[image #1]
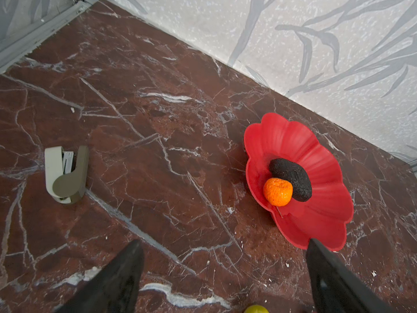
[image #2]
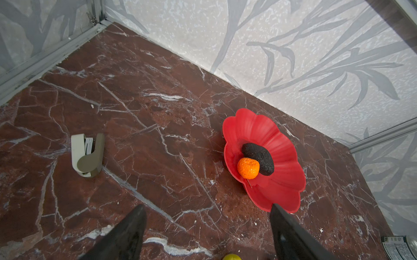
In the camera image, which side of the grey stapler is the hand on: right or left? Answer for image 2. right
